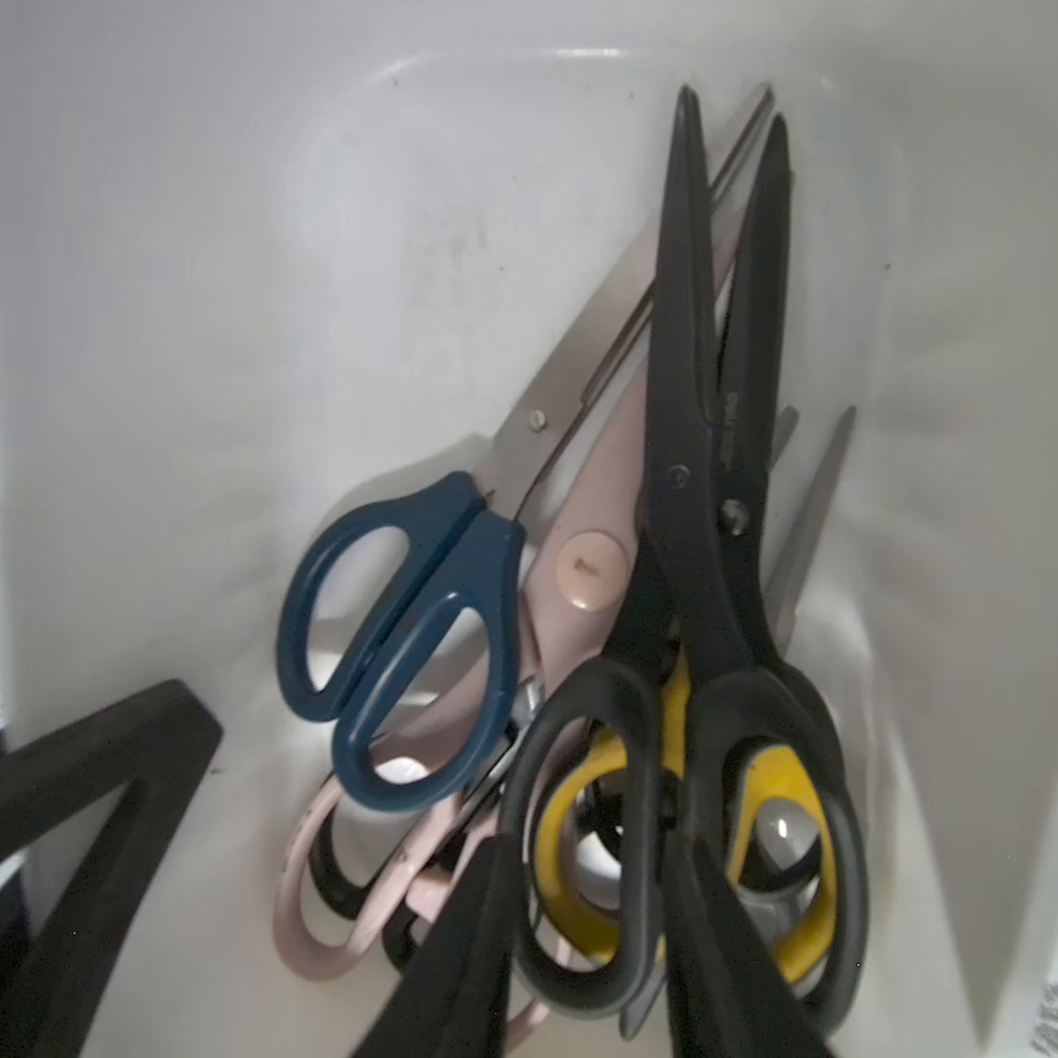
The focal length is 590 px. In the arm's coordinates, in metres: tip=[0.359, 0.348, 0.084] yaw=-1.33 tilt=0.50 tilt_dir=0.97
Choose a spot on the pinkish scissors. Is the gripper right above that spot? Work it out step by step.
Pinkish scissors: pixel (590, 569)
Going straight down, the gripper lands at: (604, 844)
Offset right in the image: about -0.014 m
Offset up in the image: about 0.039 m
Image right, in the arm's axes = (cos(yaw), sin(yaw)) = (cos(-1.33), sin(-1.33)) = (0.238, -0.971)
Image up, in the arm's axes = (-sin(yaw), cos(yaw)) = (0.971, 0.238)
Move = offset right * image right + offset up * image up = -0.014 * (0.238, -0.971) + 0.039 * (0.971, 0.238) = (0.035, 0.023) m
Target = tip + move = (0.359, 0.348) + (0.035, 0.023) = (0.394, 0.371) m
Length of the move = sqrt(0.035^2 + 0.023^2) = 0.042 m
Lined up (within 0.02 m)? 0.042 >= 0.02, so no
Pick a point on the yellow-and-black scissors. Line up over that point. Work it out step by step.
Yellow-and-black scissors: pixel (777, 769)
Going straight down, the gripper lands at: (604, 844)
Offset right in the image: about 0.026 m
Offset up in the image: about 0.009 m
Image right, in the arm's axes = (cos(yaw), sin(yaw)) = (cos(-1.33), sin(-1.33)) = (0.238, -0.971)
Image up, in the arm's axes = (-sin(yaw), cos(yaw)) = (0.971, 0.238)
Move = offset right * image right + offset up * image up = 0.026 * (0.238, -0.971) + 0.009 * (0.971, 0.238) = (0.015, -0.023) m
Target = tip + move = (0.359, 0.348) + (0.015, -0.023) = (0.374, 0.325) m
Length of the move = sqrt(0.015^2 + (-0.023)^2) = 0.027 m
Already lined up (within 0.02 m)? 0.027 >= 0.02, so no
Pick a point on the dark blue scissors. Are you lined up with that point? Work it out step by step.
Dark blue scissors: pixel (464, 569)
Going straight down, the gripper lands at: (604, 844)
Offset right in the image: about -0.042 m
Offset up in the image: about 0.038 m
Image right, in the arm's axes = (cos(yaw), sin(yaw)) = (cos(-1.33), sin(-1.33)) = (0.238, -0.971)
Image up, in the arm's axes = (-sin(yaw), cos(yaw)) = (0.971, 0.238)
Move = offset right * image right + offset up * image up = -0.042 * (0.238, -0.971) + 0.038 * (0.971, 0.238) = (0.027, 0.050) m
Target = tip + move = (0.359, 0.348) + (0.027, 0.050) = (0.386, 0.398) m
Length of the move = sqrt(0.027^2 + 0.050^2) = 0.057 m
Lined up (within 0.02 m)? 0.057 >= 0.02, so no
